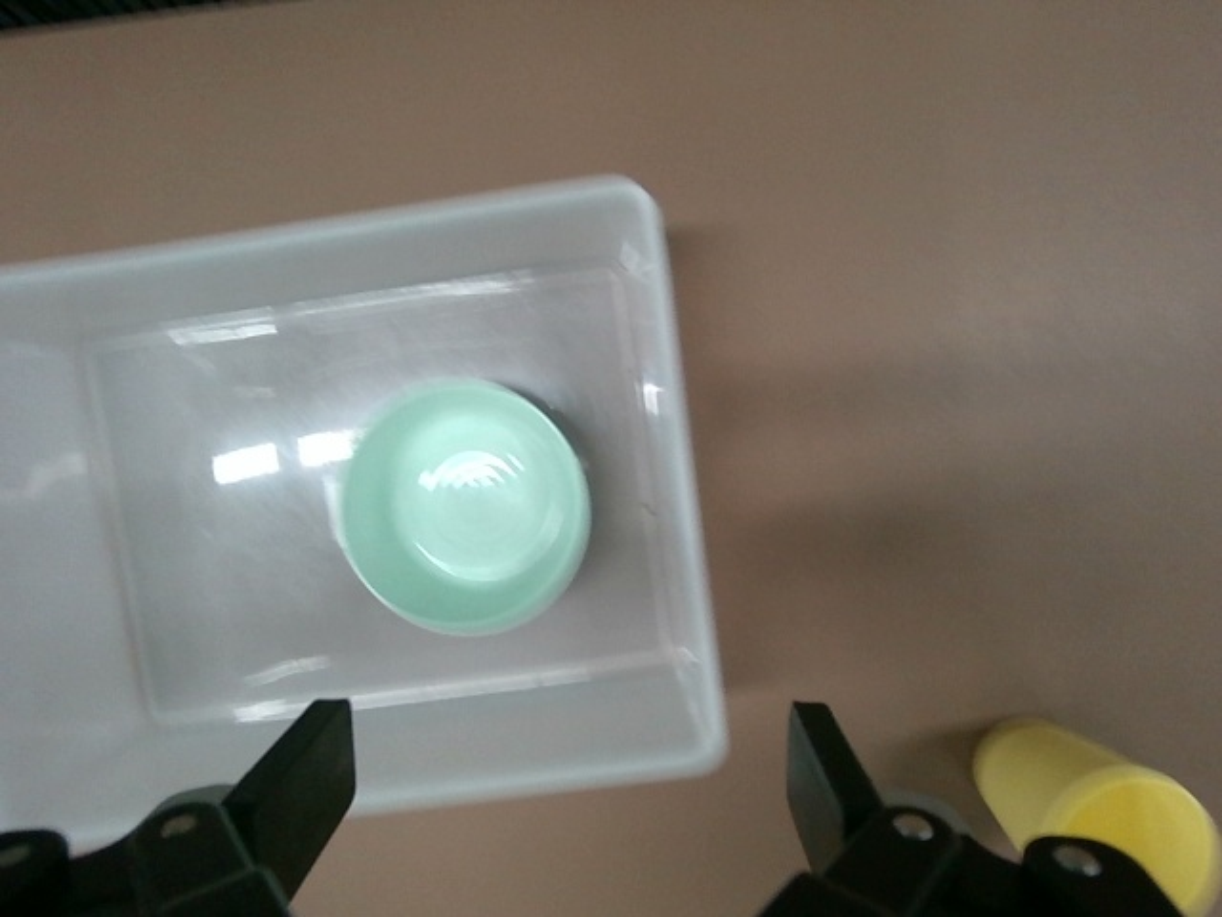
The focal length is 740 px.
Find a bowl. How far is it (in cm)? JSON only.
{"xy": [470, 503], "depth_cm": 39.7}
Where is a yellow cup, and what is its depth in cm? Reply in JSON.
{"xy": [1096, 805], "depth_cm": 32.9}
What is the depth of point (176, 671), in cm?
40.4
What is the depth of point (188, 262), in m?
0.30
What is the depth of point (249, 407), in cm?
39.4
